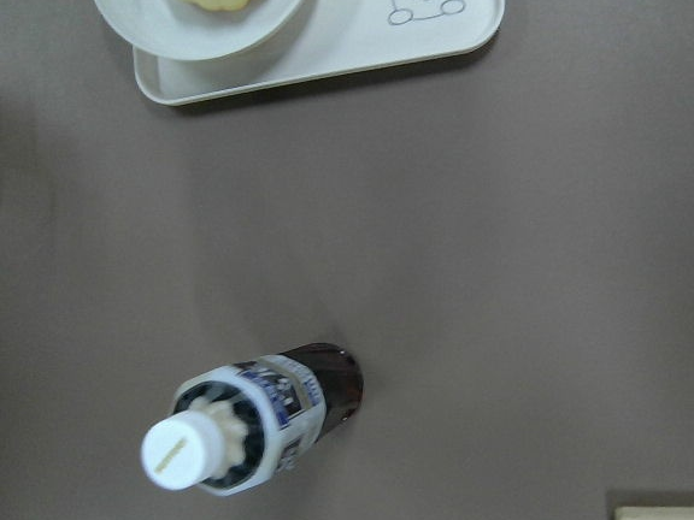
(1) Is the bottle narrow enough to go between the gripper's fingers at their full opening of 3cm?
Solution: no
(2) The spot occupied by the bottle at 239,427 is where the tray at 339,34 needs to end up; what move in the camera's left/right, up/down and forward/back directions gets it there? Report lengths in centimetres. Count right and up and forward as positive.
Solution: -3.8, -27.1, -15.3
